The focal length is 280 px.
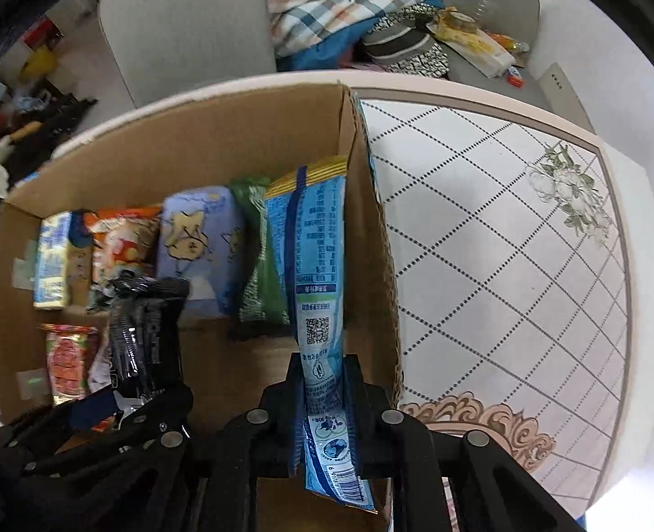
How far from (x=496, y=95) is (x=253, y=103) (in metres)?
0.317

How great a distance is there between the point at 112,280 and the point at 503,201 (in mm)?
363

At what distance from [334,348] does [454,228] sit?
0.188m

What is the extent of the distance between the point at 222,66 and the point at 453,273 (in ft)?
2.237

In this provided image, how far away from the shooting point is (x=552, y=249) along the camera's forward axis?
23.9 cm

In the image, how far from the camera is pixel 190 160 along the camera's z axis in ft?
0.585

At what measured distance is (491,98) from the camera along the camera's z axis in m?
0.263

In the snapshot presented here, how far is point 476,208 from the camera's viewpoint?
241 millimetres

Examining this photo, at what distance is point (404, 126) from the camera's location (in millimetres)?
252

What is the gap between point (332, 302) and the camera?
4.01 inches

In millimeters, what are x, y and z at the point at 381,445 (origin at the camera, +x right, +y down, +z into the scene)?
(16, 49, 66)

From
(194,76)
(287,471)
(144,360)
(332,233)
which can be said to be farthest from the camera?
(194,76)

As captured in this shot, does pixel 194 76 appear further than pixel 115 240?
Yes

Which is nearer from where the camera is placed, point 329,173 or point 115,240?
point 329,173

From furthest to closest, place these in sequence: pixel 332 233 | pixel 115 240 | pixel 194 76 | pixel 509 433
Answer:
pixel 194 76
pixel 509 433
pixel 115 240
pixel 332 233

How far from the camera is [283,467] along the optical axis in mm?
60

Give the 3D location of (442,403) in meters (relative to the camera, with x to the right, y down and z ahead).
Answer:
(0.105, 0.120, 0.213)

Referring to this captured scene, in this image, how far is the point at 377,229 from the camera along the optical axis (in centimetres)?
12.0

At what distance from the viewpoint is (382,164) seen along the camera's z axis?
24.4cm

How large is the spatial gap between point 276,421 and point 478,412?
0.231 m

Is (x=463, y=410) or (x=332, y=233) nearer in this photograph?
(x=332, y=233)

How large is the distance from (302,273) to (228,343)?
5.55 inches

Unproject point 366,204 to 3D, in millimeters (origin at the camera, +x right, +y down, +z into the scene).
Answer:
(19, -30, 131)
